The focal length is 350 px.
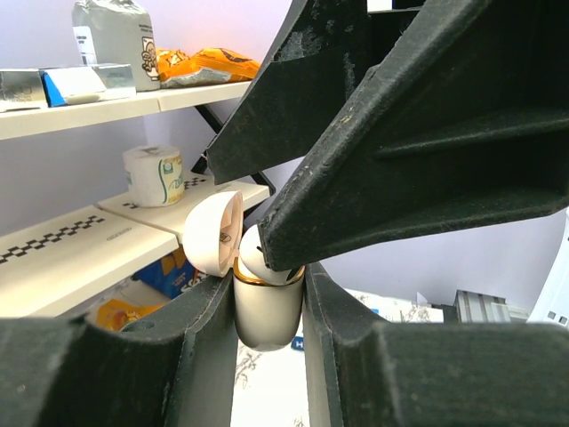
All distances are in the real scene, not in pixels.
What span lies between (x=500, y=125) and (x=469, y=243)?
69.3 centimetres

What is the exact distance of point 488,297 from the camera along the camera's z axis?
0.723 m

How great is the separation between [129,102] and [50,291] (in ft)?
0.802

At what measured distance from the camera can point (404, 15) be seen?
0.127 meters

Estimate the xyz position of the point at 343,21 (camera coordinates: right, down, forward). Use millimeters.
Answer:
(22, -76, 134)

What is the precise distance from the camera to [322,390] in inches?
2.24

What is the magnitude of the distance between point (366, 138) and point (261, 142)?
0.070 m

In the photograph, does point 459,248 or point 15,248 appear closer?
point 15,248

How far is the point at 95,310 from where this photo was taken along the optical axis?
67.9 cm

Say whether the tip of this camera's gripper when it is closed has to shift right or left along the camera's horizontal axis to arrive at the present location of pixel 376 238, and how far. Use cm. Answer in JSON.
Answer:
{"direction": "right", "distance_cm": 2.9}

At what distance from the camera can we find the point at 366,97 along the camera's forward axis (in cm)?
7.6

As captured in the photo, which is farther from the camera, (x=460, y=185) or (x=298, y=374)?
(x=298, y=374)

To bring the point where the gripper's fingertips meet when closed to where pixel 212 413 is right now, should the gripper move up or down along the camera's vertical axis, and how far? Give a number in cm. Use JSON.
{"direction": "down", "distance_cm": 2.7}

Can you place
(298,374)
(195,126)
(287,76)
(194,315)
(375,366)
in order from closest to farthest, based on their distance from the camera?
(375,366) → (194,315) → (287,76) → (298,374) → (195,126)

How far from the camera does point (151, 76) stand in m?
0.549

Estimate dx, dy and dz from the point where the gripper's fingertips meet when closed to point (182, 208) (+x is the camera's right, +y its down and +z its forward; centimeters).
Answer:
(-18.1, -3.5, 47.7)

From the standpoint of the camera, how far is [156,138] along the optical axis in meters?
0.818

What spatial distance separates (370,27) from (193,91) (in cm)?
40.5

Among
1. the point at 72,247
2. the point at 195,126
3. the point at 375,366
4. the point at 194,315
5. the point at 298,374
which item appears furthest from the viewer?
the point at 195,126

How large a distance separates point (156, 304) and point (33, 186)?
30.7 centimetres

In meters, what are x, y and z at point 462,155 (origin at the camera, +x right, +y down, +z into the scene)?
(0.045, -0.016, 0.089)

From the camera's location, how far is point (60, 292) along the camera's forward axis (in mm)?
408

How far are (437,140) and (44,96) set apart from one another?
428 millimetres

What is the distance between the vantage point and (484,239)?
680mm

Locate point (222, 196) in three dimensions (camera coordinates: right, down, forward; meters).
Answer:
(-0.020, -0.007, 0.110)

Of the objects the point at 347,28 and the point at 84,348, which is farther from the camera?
the point at 347,28

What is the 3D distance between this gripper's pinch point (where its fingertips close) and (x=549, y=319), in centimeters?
39.4
